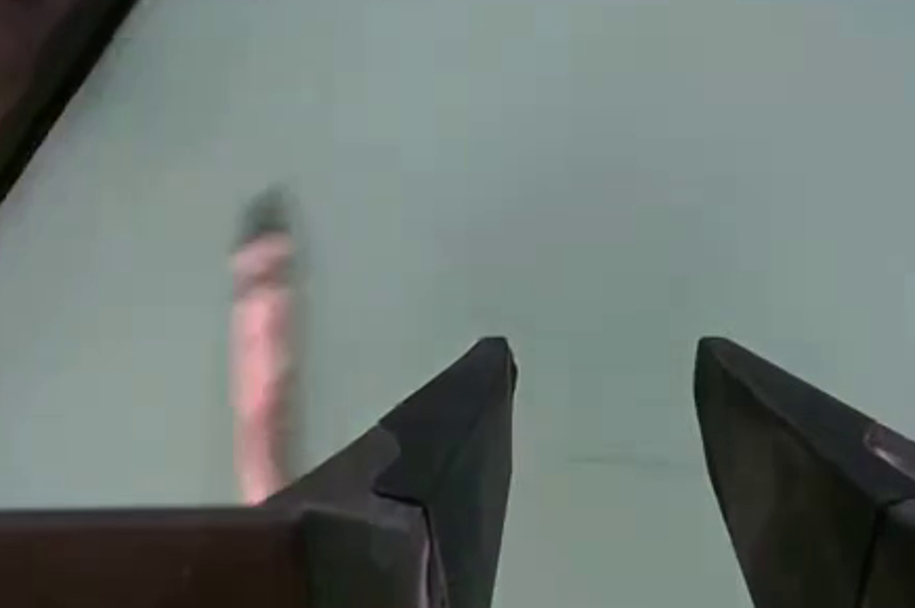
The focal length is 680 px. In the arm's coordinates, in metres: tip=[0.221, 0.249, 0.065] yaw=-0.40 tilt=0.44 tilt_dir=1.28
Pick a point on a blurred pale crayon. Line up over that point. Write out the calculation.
Blurred pale crayon: pixel (259, 342)
Where the gripper would land: (597, 351)
Gap right in the picture ≈ -0.085 m
Gap up in the picture ≈ 0.002 m
Picture right, in the arm's axes = (cos(yaw), sin(yaw)) = (cos(-0.40), sin(-0.40)) = (0.921, -0.389)
Picture up, in the arm's axes = (-sin(yaw), cos(yaw)) = (0.389, 0.921)
Move = gap right × picture right + gap up × picture up = -0.085 × (0.921, -0.389) + 0.002 × (0.389, 0.921) = (-0.078, 0.035) m
Target = tip + move = (0.221, 0.249) + (-0.078, 0.035) = (0.143, 0.284) m
Length of the move = √((-0.078)² + 0.035²) = 0.085 m
Already lined up (within 0.02 m)? 0.085 ≥ 0.02, so no
